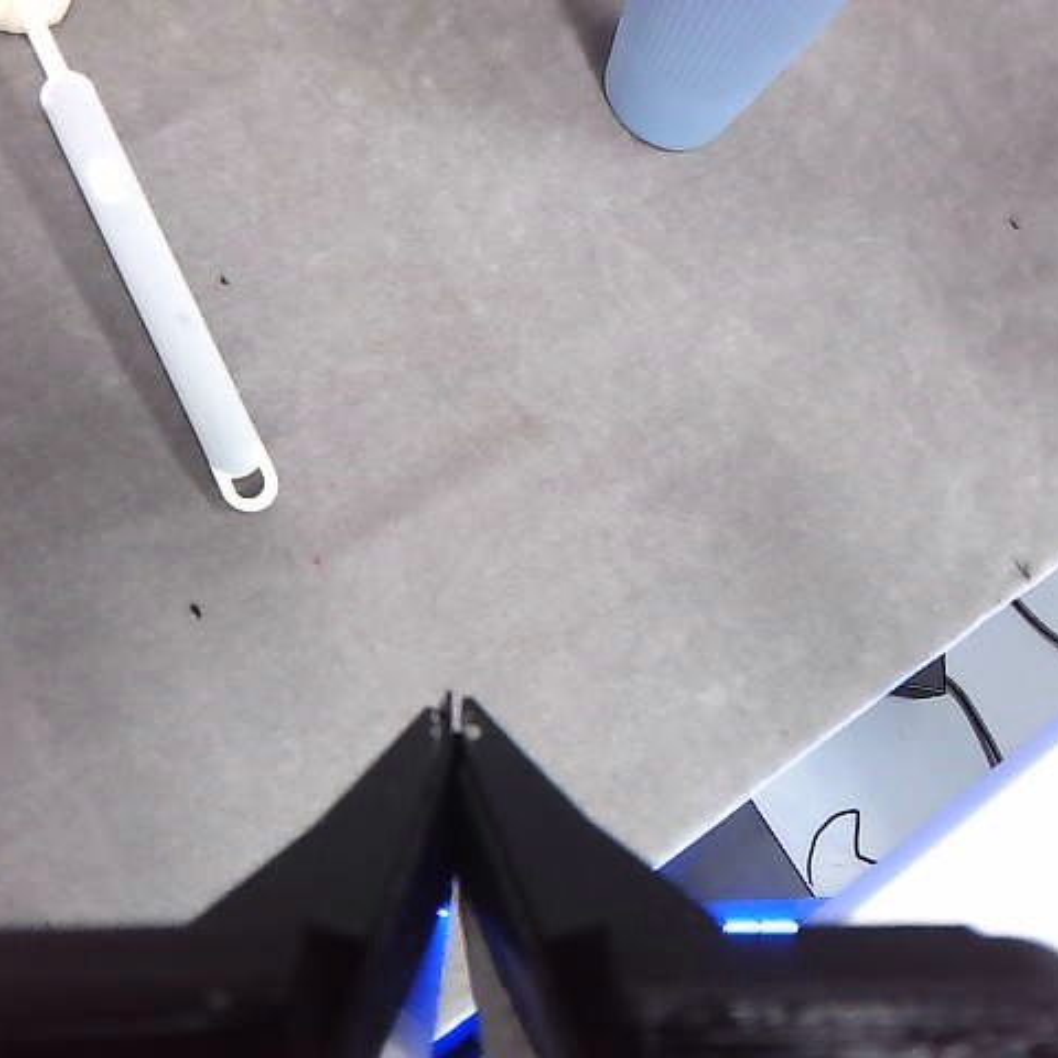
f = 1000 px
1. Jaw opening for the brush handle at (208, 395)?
19 mm
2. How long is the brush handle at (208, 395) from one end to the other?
171 mm
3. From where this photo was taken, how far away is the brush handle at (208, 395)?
341 mm
